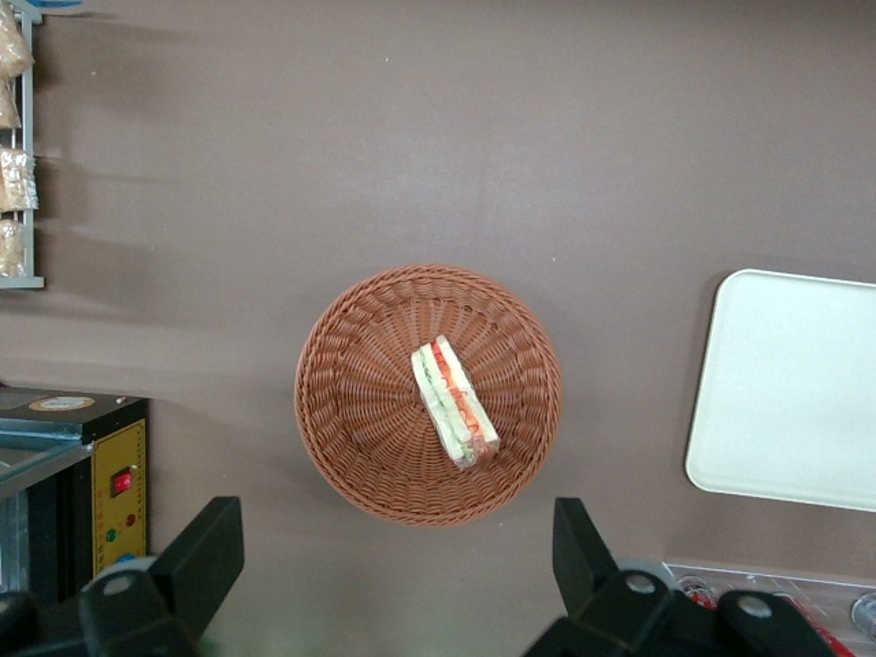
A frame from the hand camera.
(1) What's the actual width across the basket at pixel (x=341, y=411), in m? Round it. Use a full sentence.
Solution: The basket at pixel (x=341, y=411) has a width of 0.29 m.
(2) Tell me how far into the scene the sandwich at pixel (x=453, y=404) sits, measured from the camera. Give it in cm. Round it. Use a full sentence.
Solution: The sandwich at pixel (x=453, y=404) is at a depth of 53 cm.
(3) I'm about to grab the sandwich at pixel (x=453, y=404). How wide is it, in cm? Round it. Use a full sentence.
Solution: The width of the sandwich at pixel (x=453, y=404) is 5 cm.
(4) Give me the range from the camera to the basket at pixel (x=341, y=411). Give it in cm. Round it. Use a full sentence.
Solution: The basket at pixel (x=341, y=411) lies at roughly 63 cm from the camera.
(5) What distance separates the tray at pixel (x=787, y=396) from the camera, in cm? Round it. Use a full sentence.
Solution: The estimated depth of the tray at pixel (x=787, y=396) from the camera is 62 cm.
